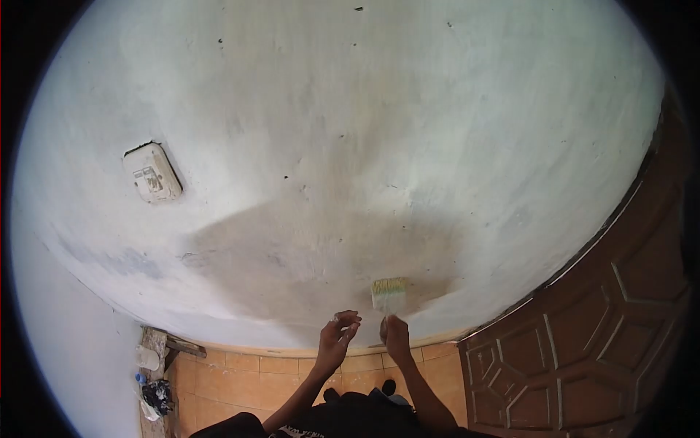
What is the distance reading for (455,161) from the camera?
22.8 cm

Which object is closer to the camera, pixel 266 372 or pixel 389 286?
pixel 389 286

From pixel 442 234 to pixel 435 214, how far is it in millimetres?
58

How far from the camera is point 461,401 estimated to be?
1.104 m

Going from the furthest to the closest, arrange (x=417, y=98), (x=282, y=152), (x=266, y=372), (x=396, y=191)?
(x=266, y=372) > (x=396, y=191) > (x=282, y=152) > (x=417, y=98)

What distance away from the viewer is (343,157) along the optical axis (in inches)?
8.47

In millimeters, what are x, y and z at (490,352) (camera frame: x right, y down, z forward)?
(789, 729, 986)

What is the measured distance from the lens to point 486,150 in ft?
0.711

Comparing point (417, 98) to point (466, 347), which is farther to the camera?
point (466, 347)

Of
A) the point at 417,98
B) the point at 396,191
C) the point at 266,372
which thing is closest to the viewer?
the point at 417,98

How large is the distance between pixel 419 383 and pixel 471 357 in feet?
3.671

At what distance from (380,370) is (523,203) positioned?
145.9cm

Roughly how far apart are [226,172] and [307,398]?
445mm

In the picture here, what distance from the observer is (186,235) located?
28.0 centimetres

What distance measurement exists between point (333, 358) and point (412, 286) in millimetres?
233

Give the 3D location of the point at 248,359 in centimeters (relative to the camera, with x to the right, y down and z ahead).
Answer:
(-80.0, 99.1, 133.9)

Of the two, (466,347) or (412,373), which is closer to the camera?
(412,373)

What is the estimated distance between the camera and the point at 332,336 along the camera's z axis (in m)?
0.414

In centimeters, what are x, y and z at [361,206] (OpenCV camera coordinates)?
(0.8, -2.6, 27.5)

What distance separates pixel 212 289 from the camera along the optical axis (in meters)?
0.428

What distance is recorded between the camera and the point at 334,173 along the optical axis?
23.0 centimetres

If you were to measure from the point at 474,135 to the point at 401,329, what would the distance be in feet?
1.384

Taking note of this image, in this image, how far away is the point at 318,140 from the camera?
197 millimetres
